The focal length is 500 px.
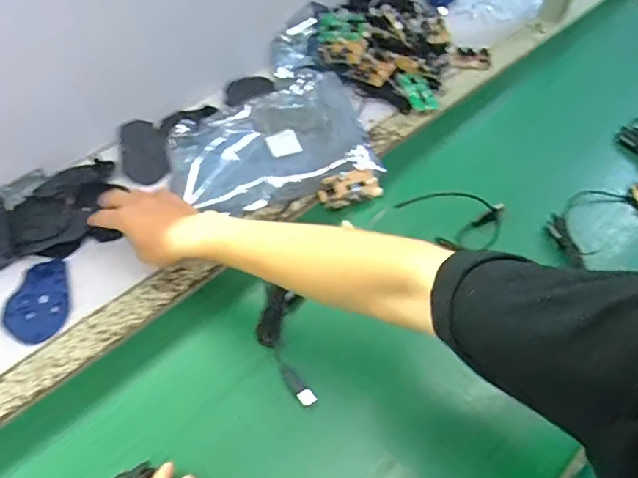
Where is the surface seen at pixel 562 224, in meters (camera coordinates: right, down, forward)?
(0.313, -0.018, 0.636)

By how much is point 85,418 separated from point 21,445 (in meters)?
0.067

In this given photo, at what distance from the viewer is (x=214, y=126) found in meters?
0.769

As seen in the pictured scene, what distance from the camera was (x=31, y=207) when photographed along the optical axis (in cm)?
65.6

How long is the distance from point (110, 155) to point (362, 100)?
40.8cm

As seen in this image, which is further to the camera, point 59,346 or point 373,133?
point 373,133

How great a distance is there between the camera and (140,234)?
54.4cm

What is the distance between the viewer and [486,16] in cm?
102.5

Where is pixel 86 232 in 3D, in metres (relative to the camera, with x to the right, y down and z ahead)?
(-0.303, -0.009, 0.644)

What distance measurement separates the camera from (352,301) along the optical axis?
0.433m

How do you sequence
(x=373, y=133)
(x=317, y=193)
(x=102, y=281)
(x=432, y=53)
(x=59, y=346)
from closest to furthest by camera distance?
(x=59, y=346)
(x=102, y=281)
(x=317, y=193)
(x=373, y=133)
(x=432, y=53)

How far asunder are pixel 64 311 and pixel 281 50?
571mm

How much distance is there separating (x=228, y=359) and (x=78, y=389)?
17.5 centimetres

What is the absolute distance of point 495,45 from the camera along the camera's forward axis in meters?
0.975

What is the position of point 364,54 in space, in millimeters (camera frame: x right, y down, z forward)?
(80, -321, 863)

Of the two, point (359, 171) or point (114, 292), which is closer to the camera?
point (114, 292)

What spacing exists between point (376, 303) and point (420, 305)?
0.041 metres

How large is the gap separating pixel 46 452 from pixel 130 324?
170 millimetres

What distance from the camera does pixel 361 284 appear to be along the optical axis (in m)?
0.417

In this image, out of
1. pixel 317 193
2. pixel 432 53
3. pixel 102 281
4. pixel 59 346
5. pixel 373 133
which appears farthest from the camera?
pixel 432 53

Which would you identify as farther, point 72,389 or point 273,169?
point 273,169

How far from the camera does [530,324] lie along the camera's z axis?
12.29 inches

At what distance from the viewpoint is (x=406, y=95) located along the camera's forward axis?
2.637ft
